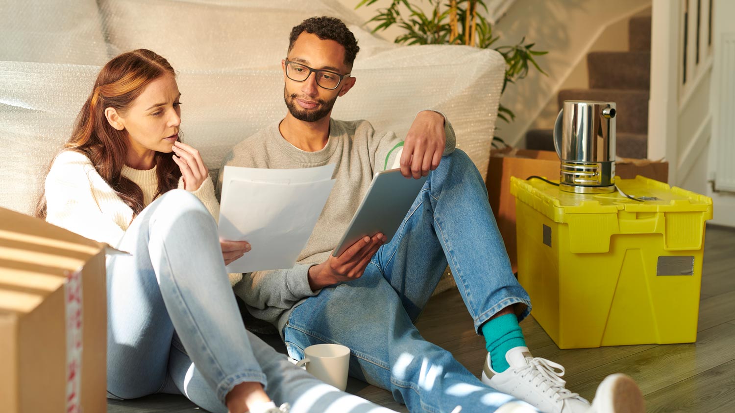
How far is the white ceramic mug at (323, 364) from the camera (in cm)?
110.0
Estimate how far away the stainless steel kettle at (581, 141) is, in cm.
152.1
